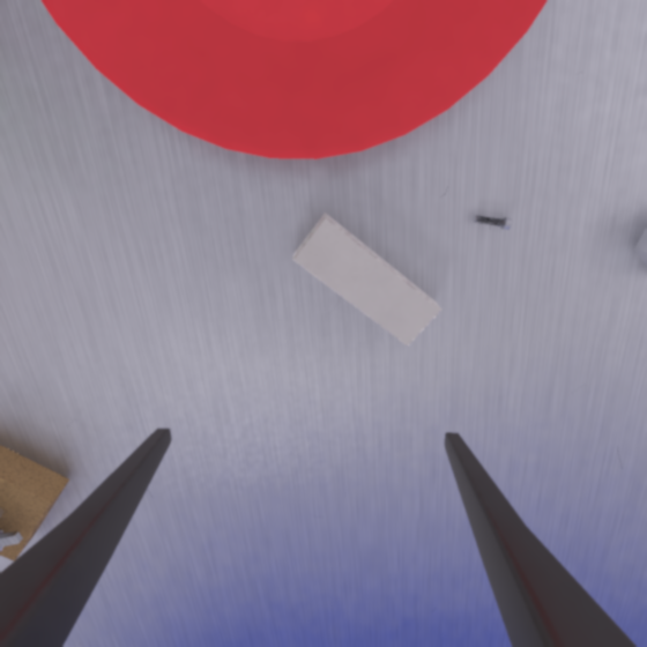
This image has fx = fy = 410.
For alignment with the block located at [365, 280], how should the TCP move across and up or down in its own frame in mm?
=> right by 25mm, then up by 33mm
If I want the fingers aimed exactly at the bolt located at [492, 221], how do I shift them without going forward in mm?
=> right by 89mm, then up by 62mm
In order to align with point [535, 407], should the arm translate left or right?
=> right
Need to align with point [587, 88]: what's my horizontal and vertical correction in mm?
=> right by 126mm, then up by 122mm
